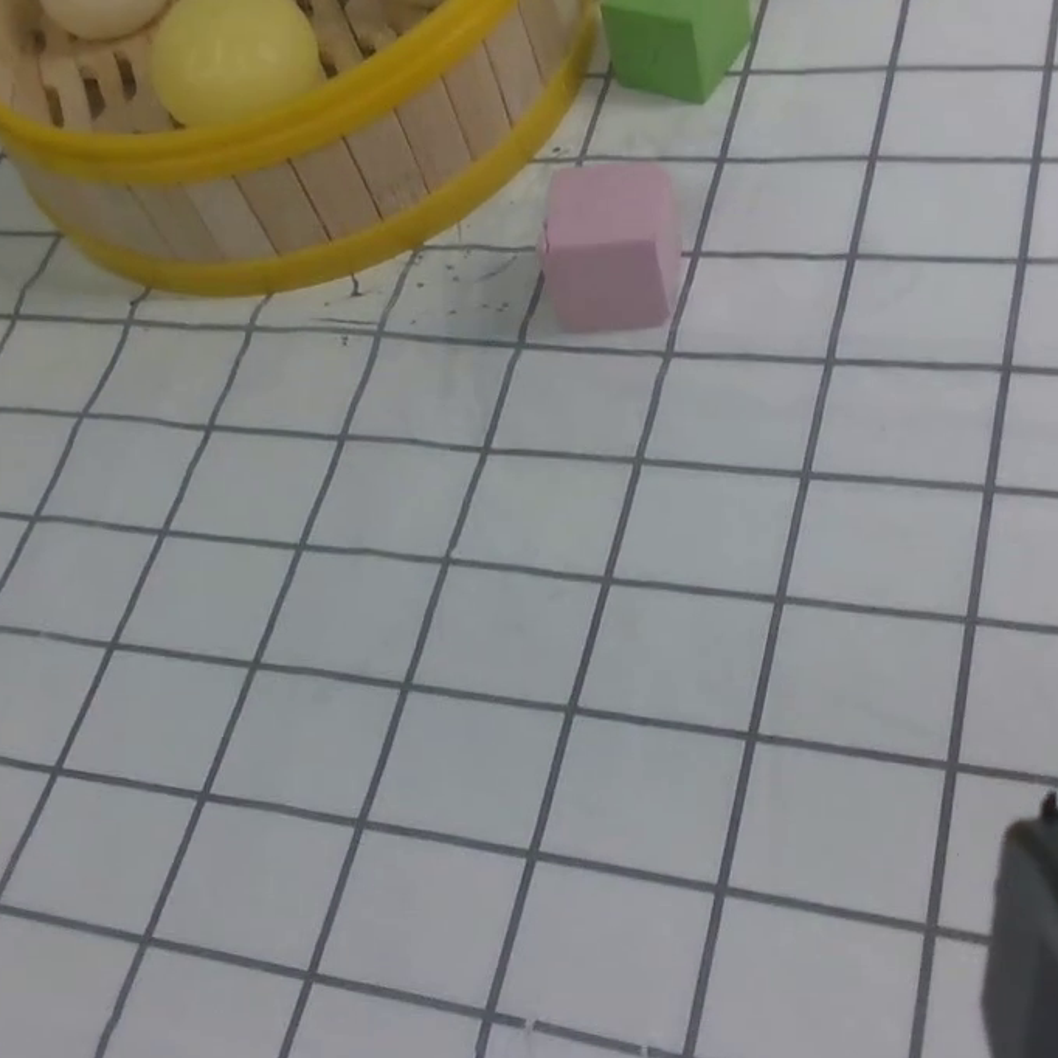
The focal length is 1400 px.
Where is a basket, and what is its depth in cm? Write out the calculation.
Pixel: (253, 207)
Edges: (2, 147), (539, 147)
Apparent span = 539 − 2 = 537 px
Physical span ≈ 17.7 cm
Depth = focal length × physical span / apparent span = 1400 × 17.7 / 537 = 46.1 cm
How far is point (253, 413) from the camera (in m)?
0.46
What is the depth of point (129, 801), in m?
0.39
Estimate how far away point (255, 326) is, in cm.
47.3
